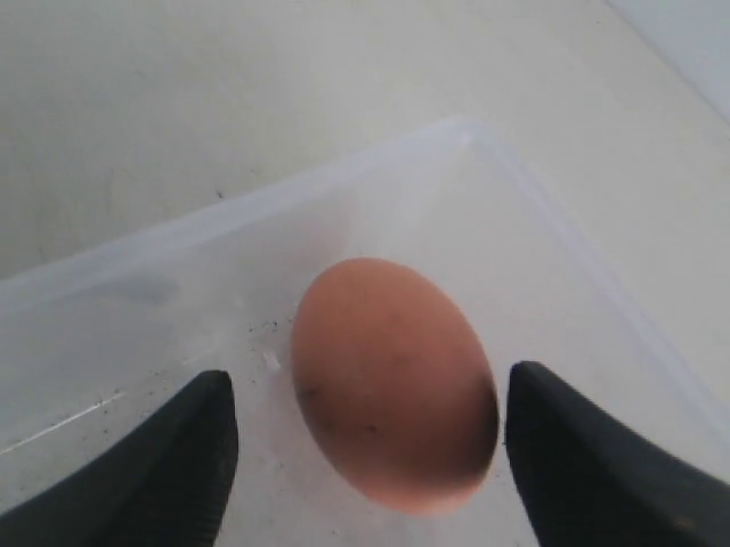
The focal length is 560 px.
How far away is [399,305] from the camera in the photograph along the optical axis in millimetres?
125

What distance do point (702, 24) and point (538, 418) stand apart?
0.224 metres

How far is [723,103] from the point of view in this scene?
25.3 centimetres

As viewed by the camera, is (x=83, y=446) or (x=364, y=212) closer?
(x=83, y=446)

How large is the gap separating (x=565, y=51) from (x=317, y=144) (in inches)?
5.43

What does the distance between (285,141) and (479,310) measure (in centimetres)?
8.5

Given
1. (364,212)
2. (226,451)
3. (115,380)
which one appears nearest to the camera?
(226,451)

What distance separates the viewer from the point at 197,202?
0.550ft

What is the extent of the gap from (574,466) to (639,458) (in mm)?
11

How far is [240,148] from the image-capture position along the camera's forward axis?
182mm

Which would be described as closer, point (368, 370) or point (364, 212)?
point (368, 370)

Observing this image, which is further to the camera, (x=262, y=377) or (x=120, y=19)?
(x=120, y=19)

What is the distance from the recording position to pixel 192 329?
0.489 feet

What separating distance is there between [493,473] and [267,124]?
0.129m

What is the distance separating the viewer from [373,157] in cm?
19.7

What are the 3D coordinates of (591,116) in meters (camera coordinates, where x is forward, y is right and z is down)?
(0.243, 0.098, -0.058)

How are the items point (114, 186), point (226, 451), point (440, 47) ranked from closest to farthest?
point (226, 451), point (114, 186), point (440, 47)

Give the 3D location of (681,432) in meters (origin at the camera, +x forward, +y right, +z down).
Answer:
(0.183, 0.103, 0.058)

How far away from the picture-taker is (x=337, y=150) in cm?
19.3

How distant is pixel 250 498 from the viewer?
13.5 centimetres

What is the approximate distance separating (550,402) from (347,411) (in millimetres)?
40

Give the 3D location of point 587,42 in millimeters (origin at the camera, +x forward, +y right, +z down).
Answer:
(267, 106, -98)

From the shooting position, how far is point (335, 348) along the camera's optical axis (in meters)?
0.121
